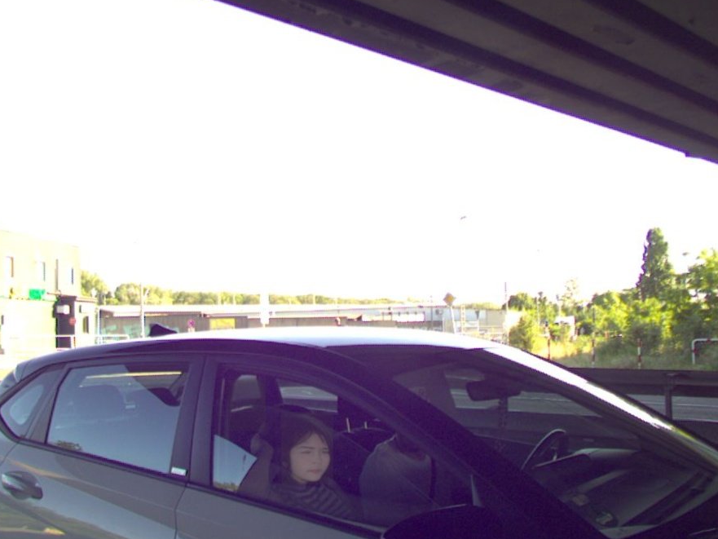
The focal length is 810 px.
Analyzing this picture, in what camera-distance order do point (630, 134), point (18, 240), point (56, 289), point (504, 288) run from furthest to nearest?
point (56, 289)
point (18, 240)
point (504, 288)
point (630, 134)

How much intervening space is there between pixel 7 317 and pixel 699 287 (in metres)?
42.4

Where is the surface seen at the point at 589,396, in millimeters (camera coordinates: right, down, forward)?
(719, 398, 2690)

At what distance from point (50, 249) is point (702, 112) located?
4506cm

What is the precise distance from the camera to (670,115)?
49.9 ft

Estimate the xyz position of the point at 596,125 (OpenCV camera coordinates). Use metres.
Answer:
(4.15, -2.47, 15.39)

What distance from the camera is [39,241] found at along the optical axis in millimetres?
50599

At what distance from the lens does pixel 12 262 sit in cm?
4773

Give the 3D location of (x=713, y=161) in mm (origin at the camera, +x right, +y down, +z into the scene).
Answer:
(7600, -2253, 19117)

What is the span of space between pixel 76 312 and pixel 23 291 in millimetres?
5141

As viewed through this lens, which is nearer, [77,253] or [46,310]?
[46,310]

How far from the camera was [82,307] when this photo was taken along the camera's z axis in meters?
53.4

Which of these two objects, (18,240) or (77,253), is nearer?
(18,240)

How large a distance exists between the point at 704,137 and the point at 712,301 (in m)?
36.4

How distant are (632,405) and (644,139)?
14.8m

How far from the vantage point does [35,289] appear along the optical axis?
164 feet

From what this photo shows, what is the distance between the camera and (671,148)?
58.2 feet

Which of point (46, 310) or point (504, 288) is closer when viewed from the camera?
point (504, 288)

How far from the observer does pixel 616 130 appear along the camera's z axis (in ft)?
52.0

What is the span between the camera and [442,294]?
1229 inches

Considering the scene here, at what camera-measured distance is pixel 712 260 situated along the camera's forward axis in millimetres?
52035

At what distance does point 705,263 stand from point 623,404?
53422 mm

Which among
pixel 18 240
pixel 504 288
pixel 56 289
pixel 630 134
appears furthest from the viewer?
pixel 56 289
